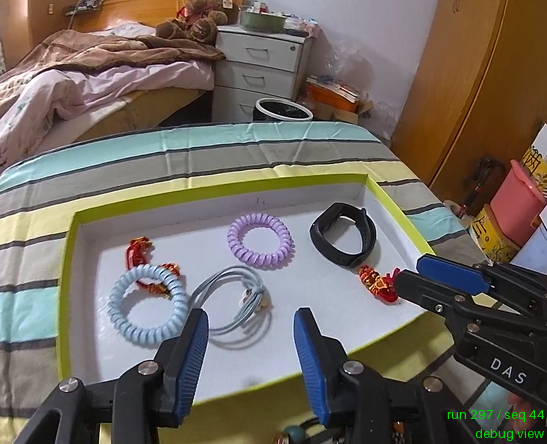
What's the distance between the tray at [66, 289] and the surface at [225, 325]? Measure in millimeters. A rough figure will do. ~109 millimetres
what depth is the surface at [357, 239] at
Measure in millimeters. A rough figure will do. About 248 millimetres.
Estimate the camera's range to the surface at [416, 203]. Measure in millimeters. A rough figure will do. About 320 millimetres from the camera.
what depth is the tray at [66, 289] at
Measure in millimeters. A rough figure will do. About 133 millimetres from the camera.
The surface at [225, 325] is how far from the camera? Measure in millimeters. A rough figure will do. Depth: 166 millimetres.
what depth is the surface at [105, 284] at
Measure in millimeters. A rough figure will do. Estimated at 168 millimetres.
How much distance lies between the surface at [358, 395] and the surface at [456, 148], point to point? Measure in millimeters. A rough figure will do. The distance is about 985 millimetres.
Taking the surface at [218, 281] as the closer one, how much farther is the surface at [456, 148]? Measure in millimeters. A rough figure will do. by 580 millimetres
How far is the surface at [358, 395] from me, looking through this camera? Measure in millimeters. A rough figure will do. About 63 millimetres.
